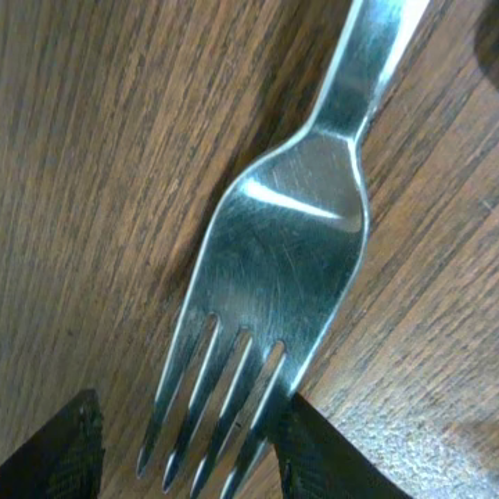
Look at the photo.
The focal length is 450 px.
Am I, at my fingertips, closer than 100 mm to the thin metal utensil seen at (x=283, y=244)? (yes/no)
yes
